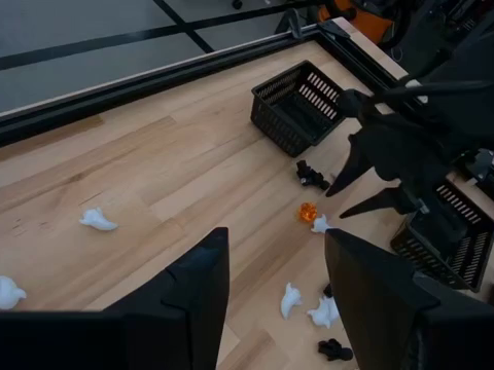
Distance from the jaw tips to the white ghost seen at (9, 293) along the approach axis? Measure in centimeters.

11.8 cm.

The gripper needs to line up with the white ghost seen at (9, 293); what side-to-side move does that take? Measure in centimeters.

Left 20.2 cm.

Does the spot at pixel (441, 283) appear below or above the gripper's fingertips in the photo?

Below.

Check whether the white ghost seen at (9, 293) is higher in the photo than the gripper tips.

No.

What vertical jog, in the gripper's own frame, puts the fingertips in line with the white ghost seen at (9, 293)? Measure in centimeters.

Down 11.1 cm.

